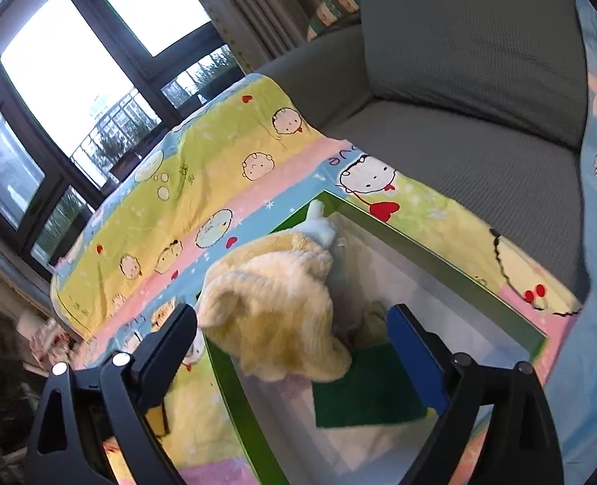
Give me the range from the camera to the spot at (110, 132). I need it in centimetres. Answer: It's 95.0 centimetres away.
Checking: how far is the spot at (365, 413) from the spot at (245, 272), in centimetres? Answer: The distance is about 13.4 centimetres.
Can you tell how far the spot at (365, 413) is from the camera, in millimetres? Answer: The depth is 142 millimetres.
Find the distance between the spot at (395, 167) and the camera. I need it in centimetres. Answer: Roughly 37.7 centimetres from the viewpoint.
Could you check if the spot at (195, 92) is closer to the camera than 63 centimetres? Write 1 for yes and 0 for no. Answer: 0
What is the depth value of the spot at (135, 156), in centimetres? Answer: Maybe 109.1 centimetres.
